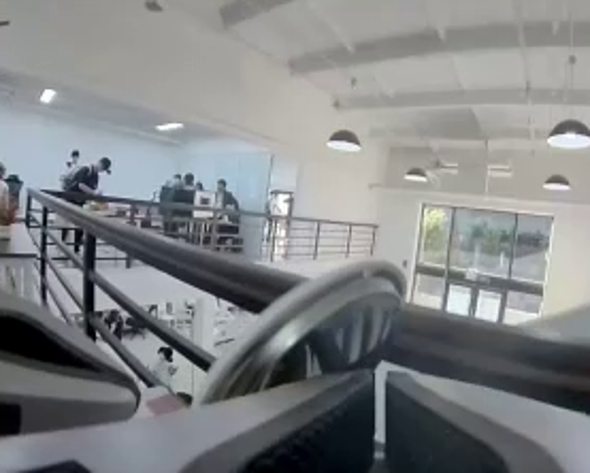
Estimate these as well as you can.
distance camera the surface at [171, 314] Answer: The depth is 496.7 centimetres.
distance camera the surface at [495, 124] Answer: The depth is 492.9 centimetres.
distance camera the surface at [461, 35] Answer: The depth is 335.3 centimetres.
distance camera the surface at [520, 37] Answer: The depth is 223.8 centimetres.
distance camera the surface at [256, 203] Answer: The depth is 604.3 centimetres.
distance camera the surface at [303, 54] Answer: The depth is 503.6 centimetres.
